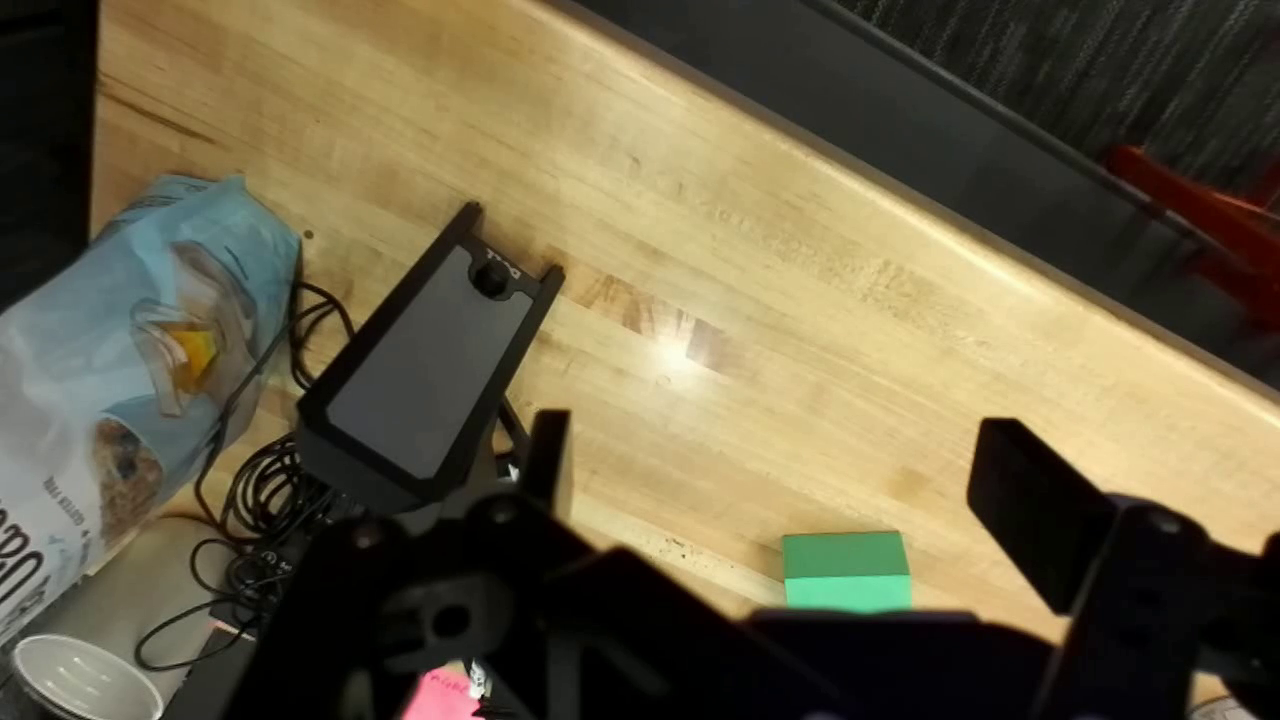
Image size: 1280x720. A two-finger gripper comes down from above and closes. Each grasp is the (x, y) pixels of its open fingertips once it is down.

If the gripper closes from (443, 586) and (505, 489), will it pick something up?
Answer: No

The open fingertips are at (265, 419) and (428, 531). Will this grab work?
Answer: No

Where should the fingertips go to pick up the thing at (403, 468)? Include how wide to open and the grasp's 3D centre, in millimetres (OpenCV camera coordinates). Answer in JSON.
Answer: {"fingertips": [[297, 351], [488, 487]], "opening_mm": 90, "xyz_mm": [-96, 24, 287]}

